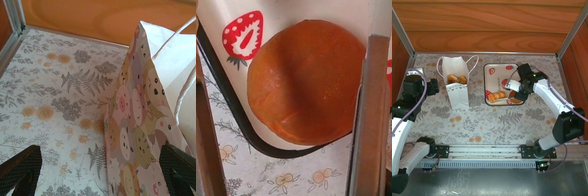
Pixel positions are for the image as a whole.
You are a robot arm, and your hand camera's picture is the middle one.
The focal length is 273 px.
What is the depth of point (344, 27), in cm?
21.9
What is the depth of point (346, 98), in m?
0.180
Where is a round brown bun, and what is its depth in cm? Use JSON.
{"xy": [305, 90], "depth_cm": 17.4}
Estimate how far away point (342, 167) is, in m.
0.260
